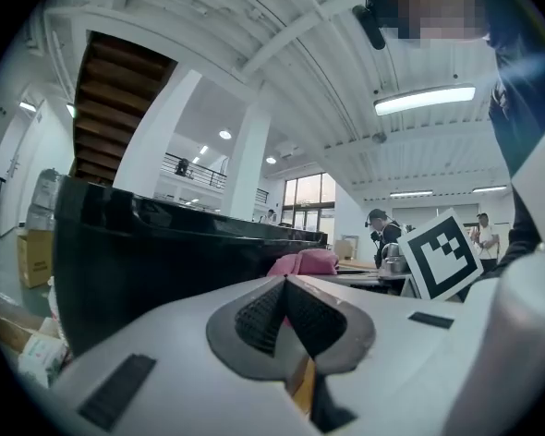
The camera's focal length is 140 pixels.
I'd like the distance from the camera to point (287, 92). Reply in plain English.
The camera is separated from point (287, 92) by 4.5 ft.
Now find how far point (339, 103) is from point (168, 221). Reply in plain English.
Point (339, 103) lies at a distance from point (168, 221) of about 7.1 ft.
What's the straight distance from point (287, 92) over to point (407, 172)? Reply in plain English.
Taking depth into account, point (287, 92) and point (407, 172) are 10.7 ft apart.
